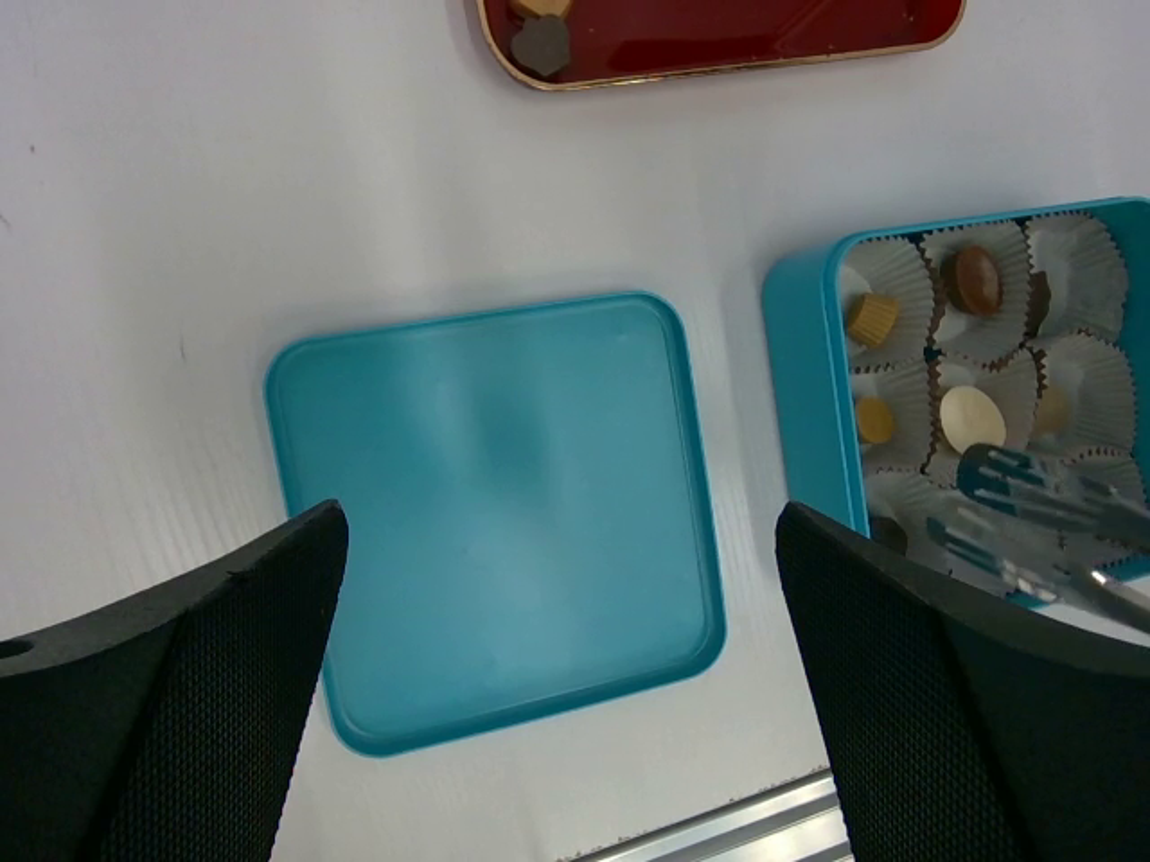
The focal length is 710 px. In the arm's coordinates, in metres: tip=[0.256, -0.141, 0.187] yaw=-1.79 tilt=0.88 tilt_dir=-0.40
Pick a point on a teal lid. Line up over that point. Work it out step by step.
Teal lid: pixel (495, 467)
Where the gripper would land: (480, 469)
Offset right in the picture ≈ 0.007 m
Offset up in the picture ≈ 0.001 m
Picture right, in the arm's axes = (cos(yaw), sin(yaw)) = (cos(-1.79), sin(-1.79)) = (-0.217, -0.976)
Picture up, in the arm's axes = (-sin(yaw), cos(yaw)) = (0.976, -0.217)
Move = offset right * picture right + offset up * picture up = 0.007 * (-0.217, -0.976) + 0.001 * (0.976, -0.217) = (-0.001, -0.007) m
Goal = tip + move = (0.256, -0.141) + (-0.001, -0.007) = (0.255, -0.148) m
Distance to move = sqrt((-0.001)^2 + (-0.007)^2) = 0.007 m
Lined up to begin with (within 0.02 m)? 0.007 < 0.02, so yes
